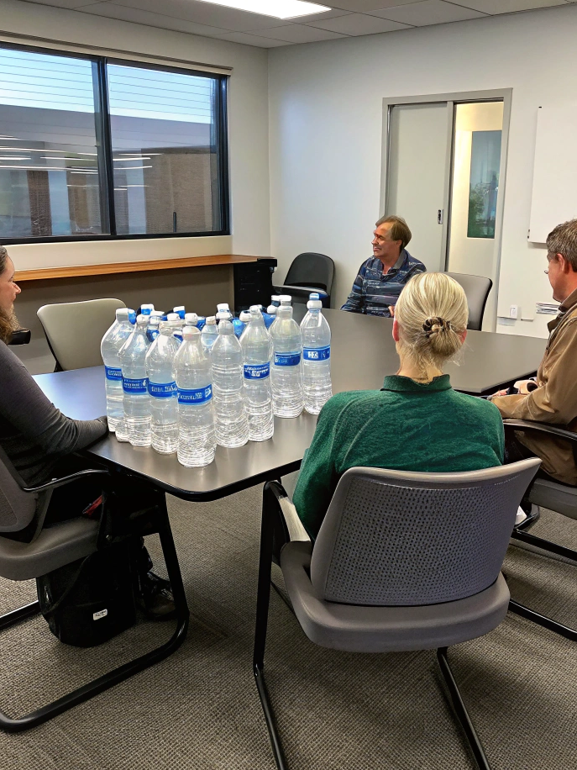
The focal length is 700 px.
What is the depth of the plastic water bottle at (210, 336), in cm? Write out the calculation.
Opposite edges: (215, 317), (203, 346)
Physical size ≈ 8.9 cm
Apparent size = √((215 − 203)² + (346 − 317)²) = 31 px
Distance from the camera = focal length × physical size / apparent size = 700 × 8.9 / 31 = 201.0 cm
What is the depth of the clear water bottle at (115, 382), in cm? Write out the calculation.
Opposite edges: (124, 307), (117, 439)
Physical size ≈ 38.3 cm
Apparent size = √((124 − 117)² + (439 − 307)²) = 132 px
Distance from the camera = focal length × physical size / apparent size = 700 × 38.3 / 132 = 203.1 cm
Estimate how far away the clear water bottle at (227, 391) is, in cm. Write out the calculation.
Opposite edges: (222, 318), (233, 447)
Physical size ≈ 35.0 cm
Apparent size = √((233 − 222)² + (447 − 318)²) = 129 px
Distance from the camera = focal length × physical size / apparent size = 700 × 35.0 / 129 = 189.9 cm
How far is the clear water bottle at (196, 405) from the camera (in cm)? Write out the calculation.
Opposite edges: (191, 325), (196, 467)
Physical size ≈ 35.6 cm
Apparent size = √((196 − 191)² + (467 − 325)²) = 142 px
Distance from the camera = focal length × physical size / apparent size = 700 × 35.6 / 142 = 175.5 cm
